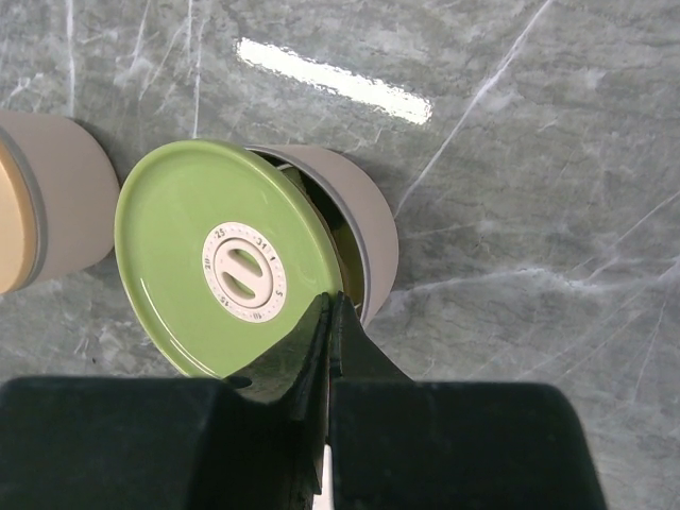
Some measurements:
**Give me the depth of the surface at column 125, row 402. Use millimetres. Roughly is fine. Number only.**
33

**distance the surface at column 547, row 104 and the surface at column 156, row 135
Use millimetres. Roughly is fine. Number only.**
234

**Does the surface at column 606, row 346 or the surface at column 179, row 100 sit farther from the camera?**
surface at column 179, row 100

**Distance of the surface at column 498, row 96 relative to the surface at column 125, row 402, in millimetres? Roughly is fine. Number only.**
205

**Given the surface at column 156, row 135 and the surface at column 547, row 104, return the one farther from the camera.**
surface at column 156, row 135

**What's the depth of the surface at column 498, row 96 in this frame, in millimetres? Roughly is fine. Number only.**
197

